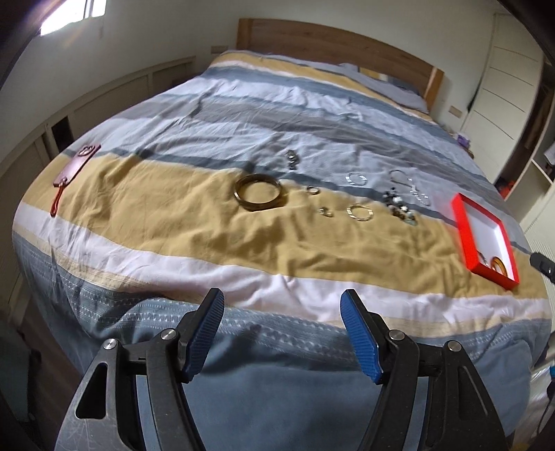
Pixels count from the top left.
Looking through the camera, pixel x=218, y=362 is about 6 inches away.
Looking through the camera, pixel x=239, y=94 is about 26 inches away.
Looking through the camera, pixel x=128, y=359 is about 2 inches away.
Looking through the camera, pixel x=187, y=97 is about 23 inches away.
